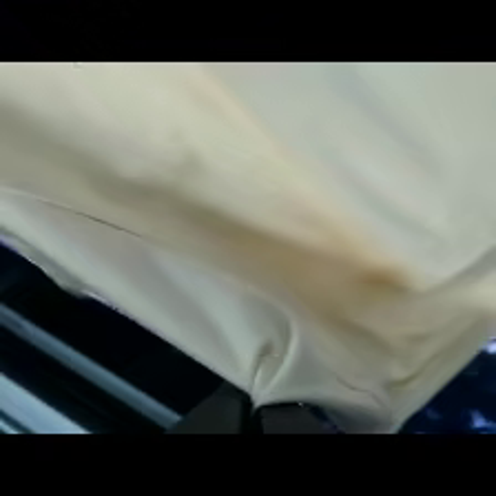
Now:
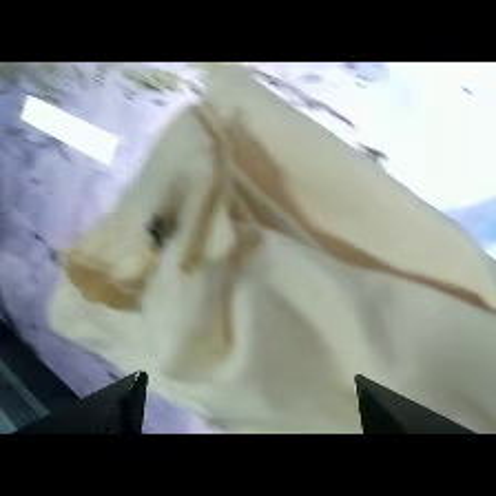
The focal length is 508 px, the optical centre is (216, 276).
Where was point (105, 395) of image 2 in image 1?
on the gripper
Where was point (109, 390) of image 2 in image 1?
on the gripper
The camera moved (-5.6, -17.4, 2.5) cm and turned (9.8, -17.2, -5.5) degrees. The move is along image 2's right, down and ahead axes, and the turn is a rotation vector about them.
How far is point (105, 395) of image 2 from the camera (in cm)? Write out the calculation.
Same point in image 1: it moves with the camera, so can't triangulate
Depth: about 16.6 cm
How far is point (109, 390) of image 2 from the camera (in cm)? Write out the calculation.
Same point in image 1: it moves with the camera, so can't triangulate
Depth: about 17.1 cm
